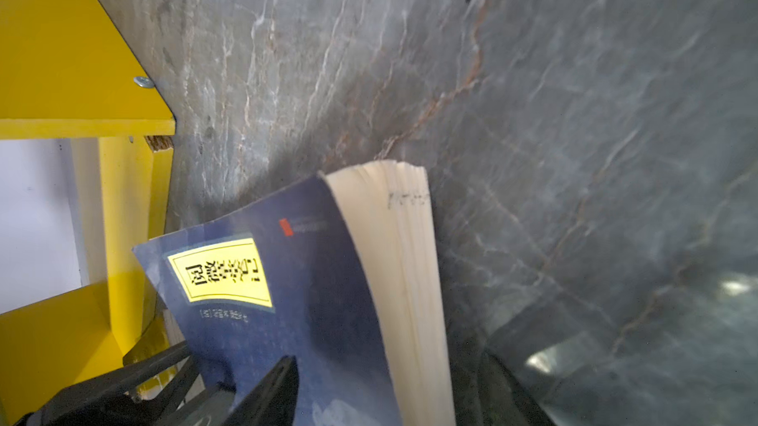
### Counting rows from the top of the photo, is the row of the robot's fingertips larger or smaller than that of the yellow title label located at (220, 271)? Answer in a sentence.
The row number is larger for the robot's fingertips.

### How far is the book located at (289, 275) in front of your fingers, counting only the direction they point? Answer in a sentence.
Moving straight along its axis, the tool tip reaches the level of the book located at (289, 275) after 22 millimeters.

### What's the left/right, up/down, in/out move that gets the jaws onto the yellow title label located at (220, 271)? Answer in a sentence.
To land the fingertips on the yellow title label located at (220, 271), translate the gripper 80 millimeters left, 1 millimeter up and 50 millimeters forward.

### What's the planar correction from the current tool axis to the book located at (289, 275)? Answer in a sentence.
To center the book located at (289, 275) on the tool axis, the gripper moves 35 millimeters left and 21 millimeters up.

